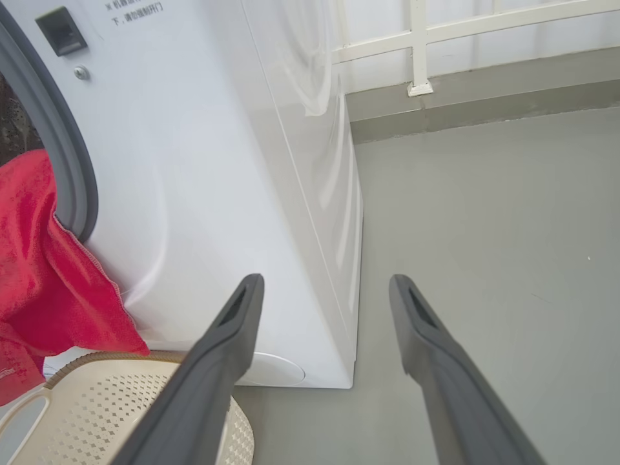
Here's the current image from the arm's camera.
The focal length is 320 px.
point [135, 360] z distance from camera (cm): 42
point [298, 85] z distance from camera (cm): 30
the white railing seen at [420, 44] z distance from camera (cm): 95
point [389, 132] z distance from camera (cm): 101
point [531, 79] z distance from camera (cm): 93
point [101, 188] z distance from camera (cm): 27
